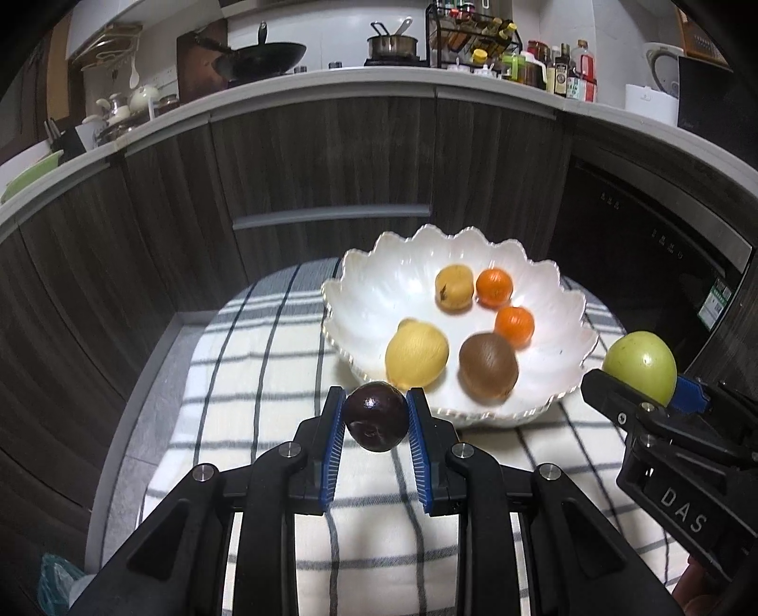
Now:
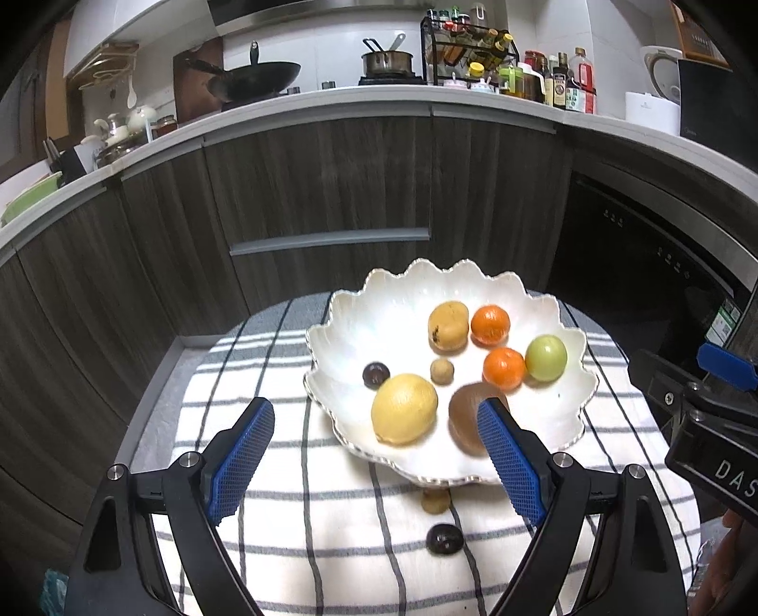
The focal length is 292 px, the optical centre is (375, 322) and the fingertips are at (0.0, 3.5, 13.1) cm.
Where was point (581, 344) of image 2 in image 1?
[581, 307]
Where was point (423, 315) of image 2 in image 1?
[431, 276]
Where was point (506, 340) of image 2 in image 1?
[510, 301]
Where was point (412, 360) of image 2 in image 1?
[421, 315]
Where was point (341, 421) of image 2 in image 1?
[358, 364]
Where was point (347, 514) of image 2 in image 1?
[362, 462]
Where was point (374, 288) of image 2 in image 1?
[383, 250]
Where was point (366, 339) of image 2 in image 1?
[376, 295]
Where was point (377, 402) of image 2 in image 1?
[392, 347]
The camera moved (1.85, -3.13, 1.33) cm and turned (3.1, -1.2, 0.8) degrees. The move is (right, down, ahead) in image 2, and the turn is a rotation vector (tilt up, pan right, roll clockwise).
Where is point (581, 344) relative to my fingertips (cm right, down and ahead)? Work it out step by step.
Match in image 1: (581, 307)
Lens distortion: too large to triangulate
Depth by eye ≈ 24.6 cm
Right of the camera ≈ 21.2 cm
Down from the camera ≈ 2.3 cm
From the fingertips = (right, down, depth) - fingertips = (21.2, 2.3, 24.6) - (0.0, 3.5, 13.1) = (21.2, -1.2, 11.5) cm
Would the fingertips close on that exact spot? no
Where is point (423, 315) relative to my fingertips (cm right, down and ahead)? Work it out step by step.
Match in image 1: (431, 276)
Lens distortion: small
Corrected for the turn = (431, 276) rotated by (-3.1, 1.2, -0.8) degrees = (436, 291)
Parallax in y = 291 - 315 = -24 px
Pixels from centre = 291 - 322 = -31 px
Depth = (focal length * move down - pixels from centre * move ahead) / parallax = (292 * (-3.13) - (-31) * 1.33) / (-24) = (-913.96 - (-41.23)) / (-24) = -872.73 / (-24) = 36.4 cm
Right of the camera = (x - centre x) * depth / focal length = (423 - 375) * 36.4 / 292 = 6.0 cm
Down from the camera = (y - centre y) * depth / focal length = (315 - 322) * 36.4 / 292 = -0.9 cm
From the fingertips = (right, down, depth) - fingertips = (6.0, -0.9, 36.4) - (0.0, 3.5, 13.1) = (6.0, -4.4, 23.3) cm
Would the fingertips close on that exact spot? no
